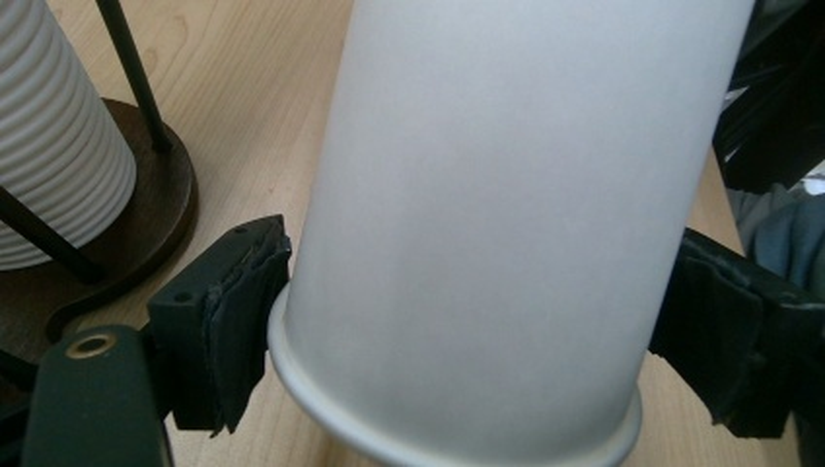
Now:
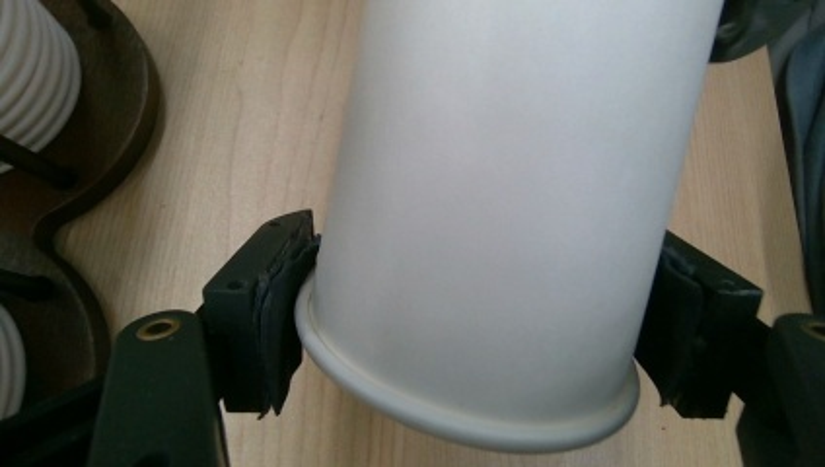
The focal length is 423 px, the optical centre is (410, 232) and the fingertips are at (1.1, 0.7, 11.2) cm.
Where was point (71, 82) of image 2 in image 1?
[124, 192]
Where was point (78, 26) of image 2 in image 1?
[143, 149]
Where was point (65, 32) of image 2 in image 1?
[131, 153]
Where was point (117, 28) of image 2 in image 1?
[174, 154]
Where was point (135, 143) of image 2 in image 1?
[164, 248]
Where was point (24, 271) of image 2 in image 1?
[27, 358]
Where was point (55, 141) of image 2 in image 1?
[95, 240]
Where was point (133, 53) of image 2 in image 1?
[182, 174]
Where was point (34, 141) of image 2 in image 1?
[77, 238]
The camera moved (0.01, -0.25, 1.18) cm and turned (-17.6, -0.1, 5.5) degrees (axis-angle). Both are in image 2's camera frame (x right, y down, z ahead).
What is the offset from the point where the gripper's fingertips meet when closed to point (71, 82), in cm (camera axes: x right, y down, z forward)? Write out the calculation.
Same point in image 1: (124, 192)
Lens distortion: small
Without the rotation = (124, 192) rotated by (17.6, 0.1, -5.5) degrees = (96, 84)
Shift in x = 96 - 71 = 25 px
Pixels from centre = 96 - 410 = -314 px
Depth = (focal length * move right - pixels from centre * move ahead) / shift = (423 * 0.01 - (-314) * 1.18) / 25 = (4.23 - (-370.52)) / 25 = 374.75 / 25 = 15.0 cm
Right of the camera: about -12.2 cm
Down from the camera: about -5.4 cm
Offset = (right, down, depth) - fingertips = (-12.2, -5.4, 15.0) - (1.1, 0.7, 11.2) = (-13.3, -6.1, 3.8) cm
Is that point where the fingertips would close? no
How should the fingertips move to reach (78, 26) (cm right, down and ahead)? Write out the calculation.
Same point in image 1: (143, 149)
Lens distortion: small
Without the rotation = (143, 149) rotated by (17.6, 0.1, -5.5) degrees = (101, 31)
Shift in x = 101 - 78 = 23 px
Pixels from centre = 101 - 410 = -309 px
Depth = (focal length * move right - pixels from centre * move ahead) / shift = (423 * 0.01 - (-309) * 1.18) / 23 = (4.23 - (-364.62)) / 23 = 368.85 / 23 = 16.0 cm
Right of the camera: about -12.7 cm
Down from the camera: about -7.9 cm
Offset = (right, down, depth) - fingertips = (-12.7, -7.9, 16.0) - (1.1, 0.7, 11.2) = (-13.8, -8.6, 4.8) cm
Is that point where the fingertips would close? no
